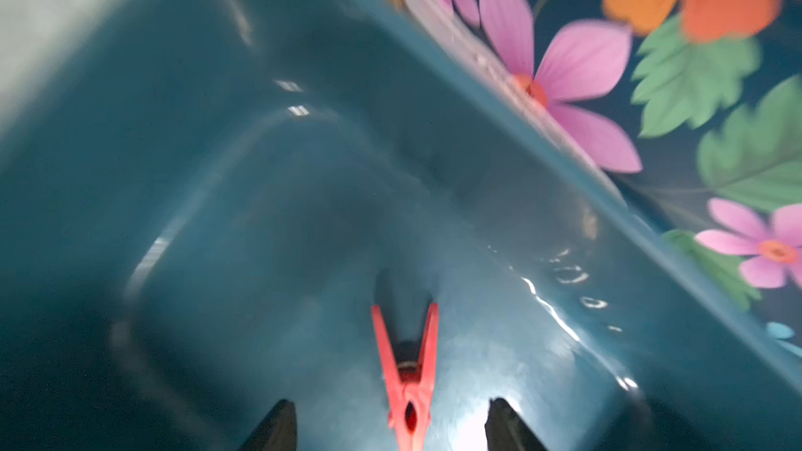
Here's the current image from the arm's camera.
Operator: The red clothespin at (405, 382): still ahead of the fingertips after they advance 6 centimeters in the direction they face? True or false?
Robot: False.
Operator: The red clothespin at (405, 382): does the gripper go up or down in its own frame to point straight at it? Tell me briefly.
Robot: Move down.
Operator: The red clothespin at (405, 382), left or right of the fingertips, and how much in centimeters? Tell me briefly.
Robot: It comes to 0.8 centimeters right.
